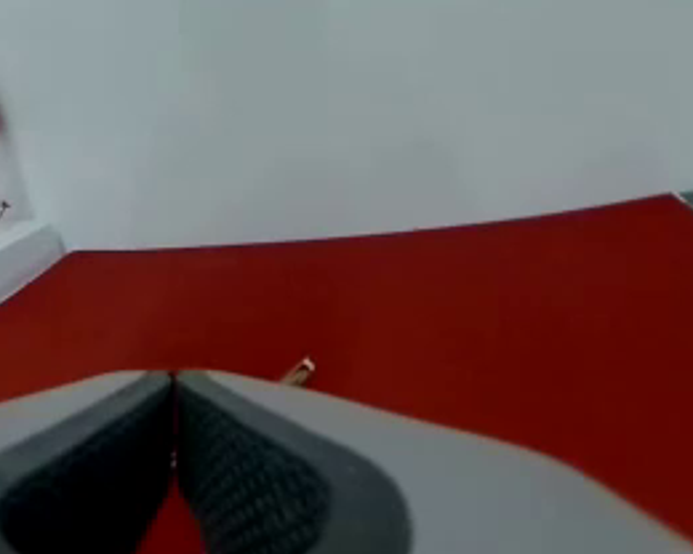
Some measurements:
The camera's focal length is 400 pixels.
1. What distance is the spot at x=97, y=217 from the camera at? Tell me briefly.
Its depth is about 70.6 cm.
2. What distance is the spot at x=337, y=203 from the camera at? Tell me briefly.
Its depth is about 68.4 cm.
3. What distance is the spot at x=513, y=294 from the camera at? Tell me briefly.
Its depth is about 52.8 cm.
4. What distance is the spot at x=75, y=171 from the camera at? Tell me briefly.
Its depth is about 65.8 cm.
